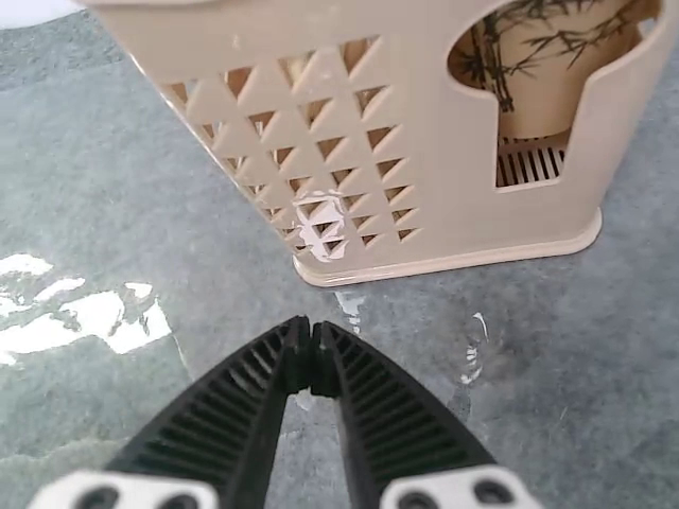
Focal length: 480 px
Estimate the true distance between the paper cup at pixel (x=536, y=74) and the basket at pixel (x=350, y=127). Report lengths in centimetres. My estimate is 5 cm.
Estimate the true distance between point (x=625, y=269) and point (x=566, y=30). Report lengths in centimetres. My estimate is 12 cm.
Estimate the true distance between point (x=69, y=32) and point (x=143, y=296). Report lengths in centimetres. My estimate is 28 cm.
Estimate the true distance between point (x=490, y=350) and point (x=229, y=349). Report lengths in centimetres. My estimate is 12 cm.
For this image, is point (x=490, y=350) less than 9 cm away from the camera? no
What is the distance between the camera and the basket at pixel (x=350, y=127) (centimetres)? I'd say 14 cm.
